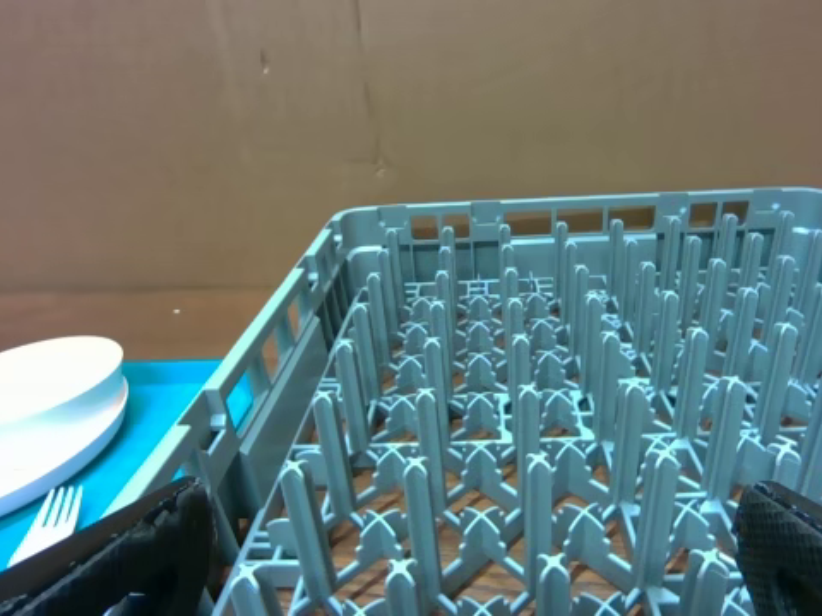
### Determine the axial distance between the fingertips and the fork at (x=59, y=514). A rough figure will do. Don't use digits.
seven inches

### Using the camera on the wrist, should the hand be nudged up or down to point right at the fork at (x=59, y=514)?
down

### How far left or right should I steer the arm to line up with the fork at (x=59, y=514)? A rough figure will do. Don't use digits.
left ten inches

